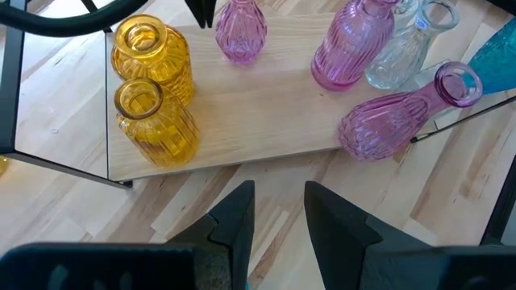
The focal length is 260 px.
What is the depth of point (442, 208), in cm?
35.1
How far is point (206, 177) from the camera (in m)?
0.339
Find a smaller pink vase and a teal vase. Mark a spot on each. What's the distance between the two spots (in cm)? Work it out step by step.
Smaller pink vase: pixel (240, 35), depth: about 28.4 cm
Teal vase: pixel (493, 60), depth: about 35.2 cm
Offset in the image plane: about 34.0 cm
Depth offset = 35.2 - 28.4 = 6.8 cm
Straight-line distance = sqrt(offset in the image plane^2 + depth offset^2) = sqrt(34.0^2 + 6.8^2) = 34.7 cm
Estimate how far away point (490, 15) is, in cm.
45.2
